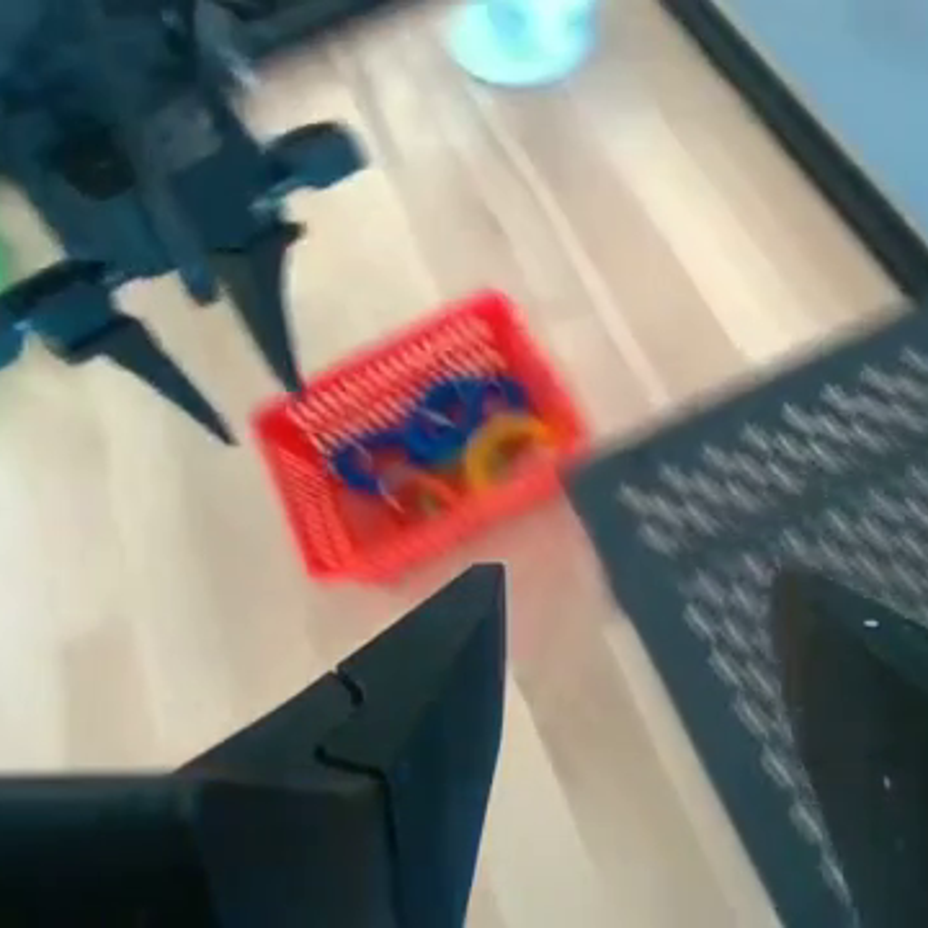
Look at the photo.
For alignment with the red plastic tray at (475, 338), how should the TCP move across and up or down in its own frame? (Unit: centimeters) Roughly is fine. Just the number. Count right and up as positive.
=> -6, -5
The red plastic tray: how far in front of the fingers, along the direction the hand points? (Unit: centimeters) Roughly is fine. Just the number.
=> 36
